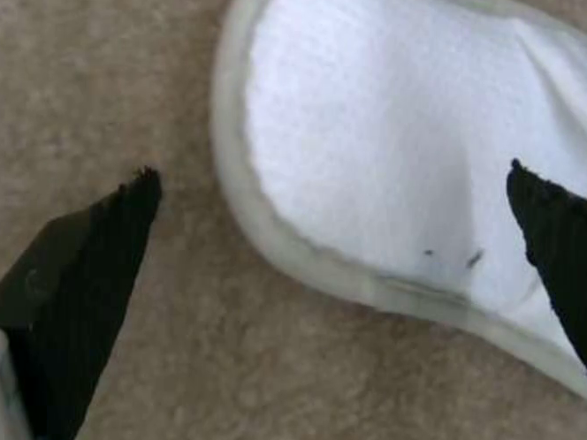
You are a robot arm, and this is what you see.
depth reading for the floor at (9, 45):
0.113 metres
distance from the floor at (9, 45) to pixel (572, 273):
0.147 metres
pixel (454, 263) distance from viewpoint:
0.135 metres
